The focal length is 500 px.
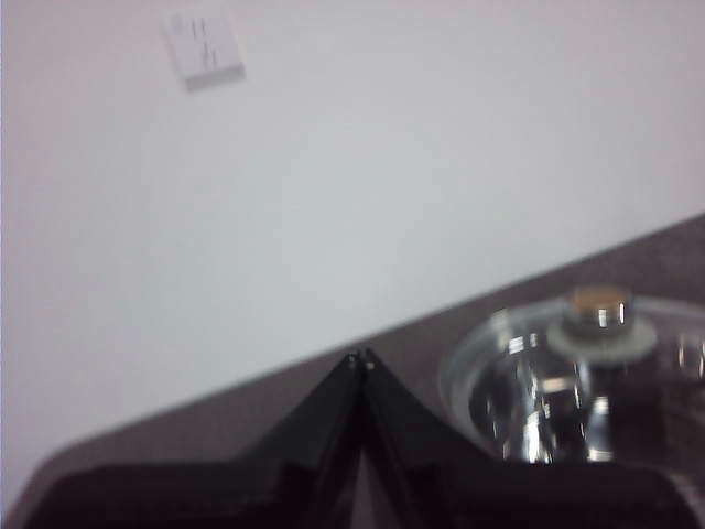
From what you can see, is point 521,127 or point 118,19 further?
point 521,127

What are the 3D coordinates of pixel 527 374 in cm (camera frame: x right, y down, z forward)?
(14.5, 9.5, 43.8)

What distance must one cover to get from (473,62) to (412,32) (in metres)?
0.112

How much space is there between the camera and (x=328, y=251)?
826 mm

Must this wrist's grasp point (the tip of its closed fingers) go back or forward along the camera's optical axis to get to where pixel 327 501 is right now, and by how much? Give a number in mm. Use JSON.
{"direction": "back", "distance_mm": 49}

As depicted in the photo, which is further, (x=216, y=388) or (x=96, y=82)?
(x=216, y=388)

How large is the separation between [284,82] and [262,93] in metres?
0.036

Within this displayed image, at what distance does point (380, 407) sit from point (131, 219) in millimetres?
721

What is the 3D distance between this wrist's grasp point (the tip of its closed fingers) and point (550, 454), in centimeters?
37.2

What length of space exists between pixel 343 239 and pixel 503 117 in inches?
13.36

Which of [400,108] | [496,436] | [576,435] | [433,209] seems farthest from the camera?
[433,209]

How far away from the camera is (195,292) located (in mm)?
780

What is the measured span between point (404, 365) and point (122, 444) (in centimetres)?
42.1

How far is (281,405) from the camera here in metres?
0.713

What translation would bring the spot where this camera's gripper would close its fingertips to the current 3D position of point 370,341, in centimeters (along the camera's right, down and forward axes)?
(1.7, 10.0, 70.2)

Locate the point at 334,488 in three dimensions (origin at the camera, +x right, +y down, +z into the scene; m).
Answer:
(-0.005, 0.040, 0.090)

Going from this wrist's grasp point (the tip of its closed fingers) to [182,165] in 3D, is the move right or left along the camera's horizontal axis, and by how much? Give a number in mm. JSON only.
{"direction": "left", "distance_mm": 259}

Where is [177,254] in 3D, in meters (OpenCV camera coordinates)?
(-0.276, -0.017, 0.759)

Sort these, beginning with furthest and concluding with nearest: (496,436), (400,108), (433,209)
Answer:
(433,209), (400,108), (496,436)

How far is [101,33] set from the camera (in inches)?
25.97

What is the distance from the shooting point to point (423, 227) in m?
0.858

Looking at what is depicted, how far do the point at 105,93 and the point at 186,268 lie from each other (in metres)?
0.265

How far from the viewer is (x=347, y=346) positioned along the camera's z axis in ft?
2.775

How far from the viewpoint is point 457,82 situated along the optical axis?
805mm

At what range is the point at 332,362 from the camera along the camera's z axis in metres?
0.802

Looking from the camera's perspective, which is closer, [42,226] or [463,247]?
[42,226]

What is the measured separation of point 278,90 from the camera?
0.737 m
